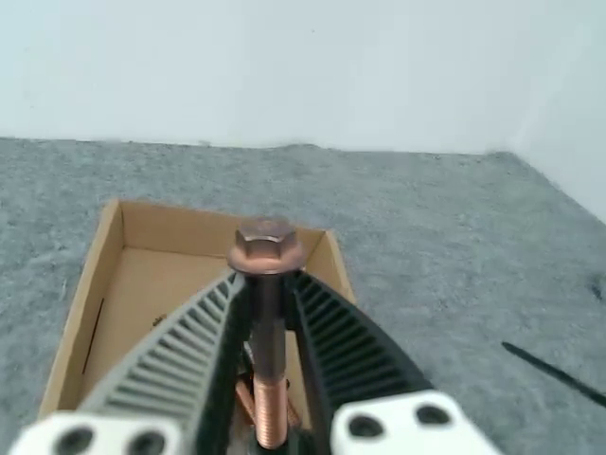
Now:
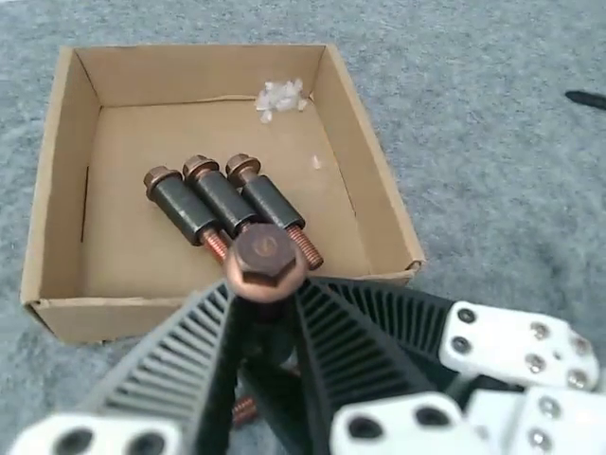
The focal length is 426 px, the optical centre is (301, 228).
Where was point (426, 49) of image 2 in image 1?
[402, 239]
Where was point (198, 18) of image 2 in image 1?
[218, 181]
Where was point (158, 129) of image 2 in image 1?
[171, 274]
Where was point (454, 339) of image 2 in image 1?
out of view
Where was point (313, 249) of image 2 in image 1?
[295, 413]
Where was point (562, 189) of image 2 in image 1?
[513, 383]
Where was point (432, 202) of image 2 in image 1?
hidden
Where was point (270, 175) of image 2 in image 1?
hidden
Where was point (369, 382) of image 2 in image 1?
on the gripper
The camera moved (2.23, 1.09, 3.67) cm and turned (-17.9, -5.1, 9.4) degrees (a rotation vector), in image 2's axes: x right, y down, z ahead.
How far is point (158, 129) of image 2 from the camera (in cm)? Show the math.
In image 1: (171, 274)
Lens distortion: small
Corrected for the turn = (171, 274) rotated by (17.9, 5.1, -9.4) degrees = (209, 158)
Disparity in x = 209 - 158 = 51 px
Pixels from centre = 209 - 301 = -92 px
Depth = (focal length * move right - pixels from centre * move ahead) / disparity = (426 * 2.23 - (-92) * 3.67) / 51 = (949.98 - (-337.64)) / 51 = 1287.62 / 51 = 25.2 cm
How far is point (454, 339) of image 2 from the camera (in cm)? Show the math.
In image 1: out of view, so can't triangulate
Estimated depth: about 12.4 cm
